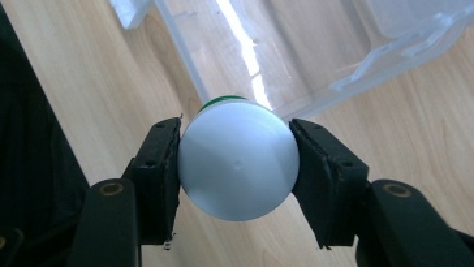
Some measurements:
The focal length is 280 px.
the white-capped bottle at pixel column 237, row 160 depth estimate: 3.3 inches.
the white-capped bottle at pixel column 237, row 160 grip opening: 1.5 inches.
